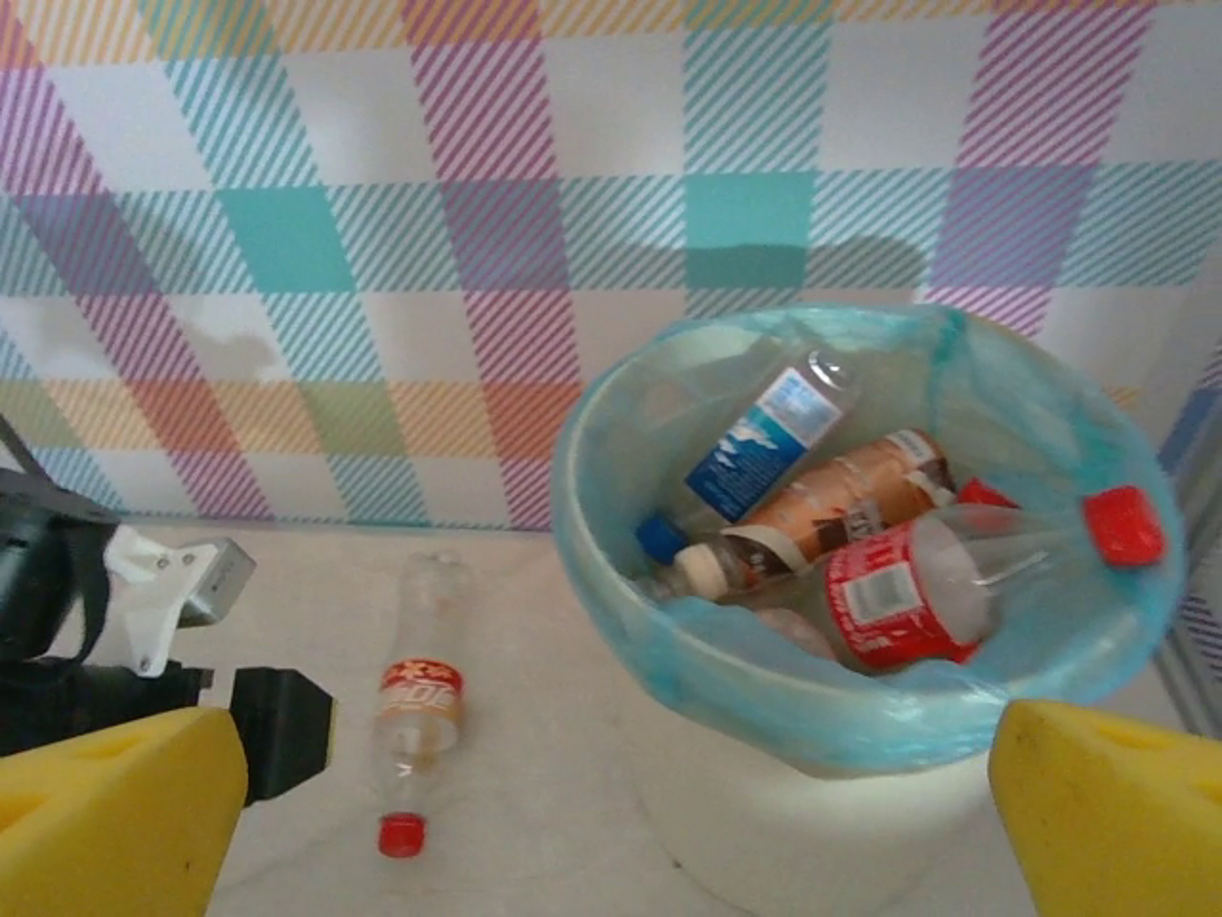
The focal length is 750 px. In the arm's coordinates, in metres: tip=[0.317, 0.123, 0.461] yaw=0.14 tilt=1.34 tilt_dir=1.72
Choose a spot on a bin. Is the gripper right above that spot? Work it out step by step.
Bin: at (592, 554)
Spot straight below the gripper: below the picture
Error right in the picture ≈ -0.015 m
Error up in the picture ≈ 0.170 m
Picture right, in the arm's axes = (cos(yaw), sin(yaw)) = (cos(0.14), sin(0.14)) = (0.990, 0.140)
Picture up, in the arm's axes = (-sin(yaw), cos(yaw)) = (-0.140, 0.990)
Move = error right × picture right + error up × picture up = -0.015 × (0.990, 0.140) + 0.170 × (-0.140, 0.990) = (-0.039, 0.166) m
New position = tip + move = (0.317, 0.123) + (-0.039, 0.166) = (0.278, 0.289) m
Distance to move = √((-0.039)² + 0.166²) = 0.171 m
Lined up (within 0.02 m)? 0.171 ≥ 0.02, so no
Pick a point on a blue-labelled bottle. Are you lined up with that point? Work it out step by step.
Blue-labelled bottle: at (764, 442)
Spot straight below the gripper: below the picture
Error right in the picture ≈ 0.079 m
Error up in the picture ≈ 0.288 m
Picture right, in the arm's axes = (cos(yaw), sin(yaw)) = (cos(0.14), sin(0.14)) = (0.990, 0.140)
Picture up, in the arm's axes = (-sin(yaw), cos(yaw)) = (-0.140, 0.990)
Move = error right × picture right + error up × picture up = 0.079 × (0.990, 0.140) + 0.288 × (-0.140, 0.990) = (0.038, 0.296) m
New position = tip + move = (0.317, 0.123) + (0.038, 0.296) = (0.355, 0.419) m
Distance to move = √(0.038² + 0.296²) = 0.298 m
Lined up (within 0.02 m)? 0.298 ≥ 0.02, so no
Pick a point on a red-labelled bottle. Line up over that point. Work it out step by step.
Red-labelled bottle: at (917, 585)
Spot straight below the gripper: below the picture
Error right in the picture ≈ 0.123 m
Error up in the picture ≈ 0.165 m
Picture right, in the arm's axes = (cos(yaw), sin(yaw)) = (cos(0.14), sin(0.14)) = (0.990, 0.140)
Picture up, in the arm's axes = (-sin(yaw), cos(yaw)) = (-0.140, 0.990)
Move = error right × picture right + error up × picture up = 0.123 × (0.990, 0.140) + 0.165 × (-0.140, 0.990) = (0.099, 0.181) m
New position = tip + move = (0.317, 0.123) + (0.099, 0.181) = (0.416, 0.304) m
Distance to move = √(0.099² + 0.181²) = 0.206 m
Lined up to begin with (within 0.02 m)? 0.206 ≥ 0.02, so no
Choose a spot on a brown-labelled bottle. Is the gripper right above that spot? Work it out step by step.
Brown-labelled bottle: at (841, 507)
Spot straight below the gripper: below the picture
Error right in the picture ≈ 0.117 m
Error up in the picture ≈ 0.255 m
Picture right, in the arm's axes = (cos(yaw), sin(yaw)) = (cos(0.14), sin(0.14)) = (0.990, 0.140)
Picture up, in the arm's axes = (-sin(yaw), cos(yaw)) = (-0.140, 0.990)
Move = error right × picture right + error up × picture up = 0.117 × (0.990, 0.140) + 0.255 × (-0.140, 0.990) = (0.080, 0.269) m
New position = tip + move = (0.317, 0.123) + (0.080, 0.269) = (0.397, 0.392) m
Distance to move = √(0.080² + 0.269²) = 0.281 m
Lined up (within 0.02 m)? 0.281 ≥ 0.02, so no
